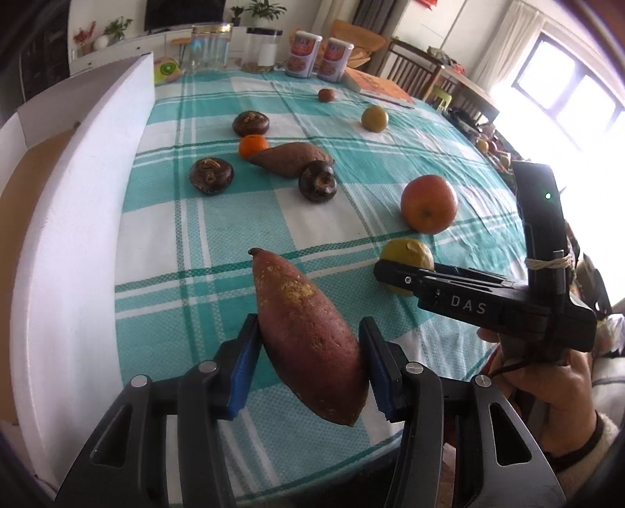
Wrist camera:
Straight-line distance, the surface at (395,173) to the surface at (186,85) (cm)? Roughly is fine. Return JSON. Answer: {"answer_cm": 43}
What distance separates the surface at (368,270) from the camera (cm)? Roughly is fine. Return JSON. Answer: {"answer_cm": 22}
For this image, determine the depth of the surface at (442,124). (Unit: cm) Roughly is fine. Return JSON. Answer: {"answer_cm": 59}
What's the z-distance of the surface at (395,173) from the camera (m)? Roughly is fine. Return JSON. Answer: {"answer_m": 0.33}
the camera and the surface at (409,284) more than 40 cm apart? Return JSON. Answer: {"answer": false}
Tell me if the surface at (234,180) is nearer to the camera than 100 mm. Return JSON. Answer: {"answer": false}
